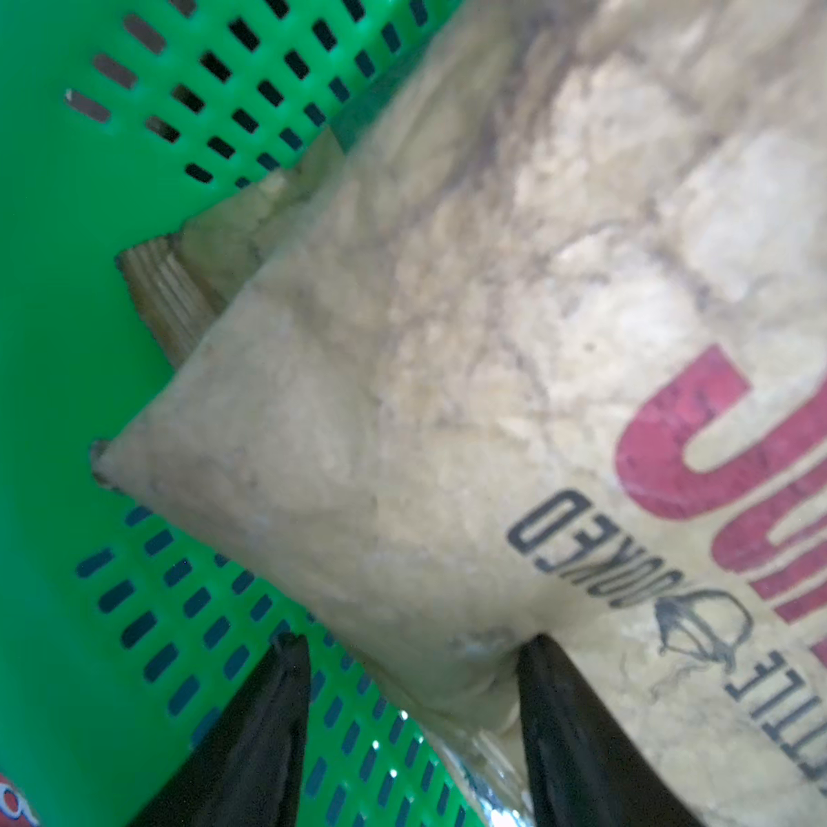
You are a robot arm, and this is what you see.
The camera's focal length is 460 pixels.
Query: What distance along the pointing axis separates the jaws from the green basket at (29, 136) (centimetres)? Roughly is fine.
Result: 2 centimetres.
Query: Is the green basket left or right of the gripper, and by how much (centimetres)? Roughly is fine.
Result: Around 6 centimetres to the left.
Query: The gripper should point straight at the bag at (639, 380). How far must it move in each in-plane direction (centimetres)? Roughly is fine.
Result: The move is 3 centimetres to the right and 6 centimetres up.
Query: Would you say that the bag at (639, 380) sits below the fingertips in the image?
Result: No.
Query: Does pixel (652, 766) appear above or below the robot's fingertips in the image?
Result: In the image, pixel (652, 766) is below the robot's fingertips.
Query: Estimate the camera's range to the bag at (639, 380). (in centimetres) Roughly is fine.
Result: Looks like 7 centimetres.
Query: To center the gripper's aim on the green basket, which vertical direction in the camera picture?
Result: Nudge it up.
